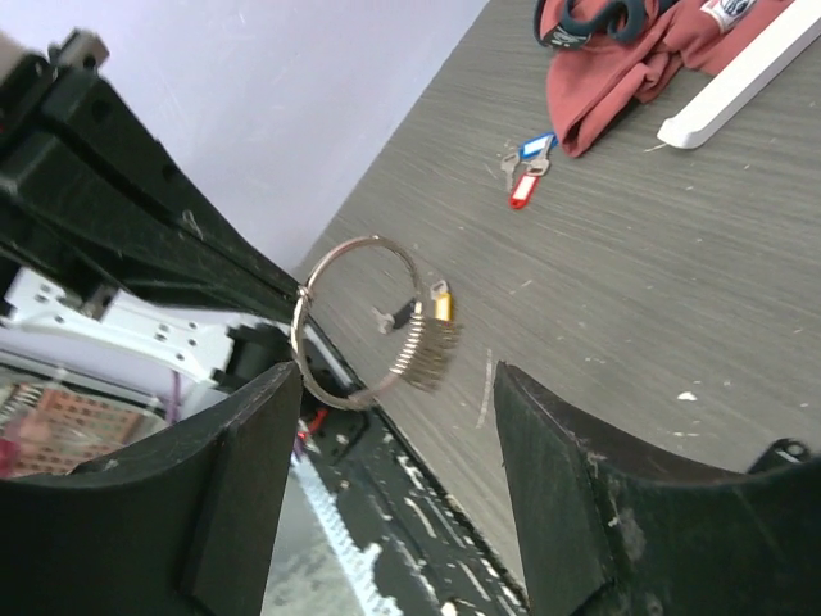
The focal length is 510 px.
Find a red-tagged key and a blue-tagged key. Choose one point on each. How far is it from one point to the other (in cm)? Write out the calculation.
Red-tagged key: at (526, 186), depth ≈ 55.3 cm
Blue-tagged key: at (534, 146), depth ≈ 56.8 cm
Difference across the image ≈ 5.1 cm
Depth difference = 56.8 − 55.3 = 1.5 cm
Total distance = √(difference across the image² + depth difference²) = √(5.1² + 1.5²) = 5.3 cm
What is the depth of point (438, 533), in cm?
45.1
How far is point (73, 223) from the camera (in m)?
0.168
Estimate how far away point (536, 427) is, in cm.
10.3
